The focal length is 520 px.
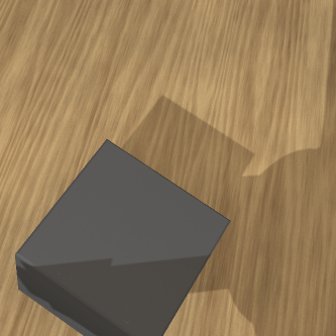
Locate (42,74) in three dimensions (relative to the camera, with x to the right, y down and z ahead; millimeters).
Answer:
(-55, -41, 225)

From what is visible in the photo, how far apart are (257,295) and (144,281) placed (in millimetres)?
72

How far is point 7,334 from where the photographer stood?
0.579 feet

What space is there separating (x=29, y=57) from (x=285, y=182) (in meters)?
0.125

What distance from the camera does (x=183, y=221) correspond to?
159mm

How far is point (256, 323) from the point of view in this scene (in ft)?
0.656

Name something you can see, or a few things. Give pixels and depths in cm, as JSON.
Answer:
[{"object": "block", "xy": [119, 253], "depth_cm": 15.0}]

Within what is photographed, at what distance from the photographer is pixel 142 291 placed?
14.7 centimetres

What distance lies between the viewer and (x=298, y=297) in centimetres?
20.9

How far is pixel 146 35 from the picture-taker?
24.7cm

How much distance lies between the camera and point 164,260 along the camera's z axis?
15.2cm

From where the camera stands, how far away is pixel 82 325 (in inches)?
6.63

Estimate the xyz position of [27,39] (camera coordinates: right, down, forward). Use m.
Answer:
(-0.063, -0.058, 0.231)
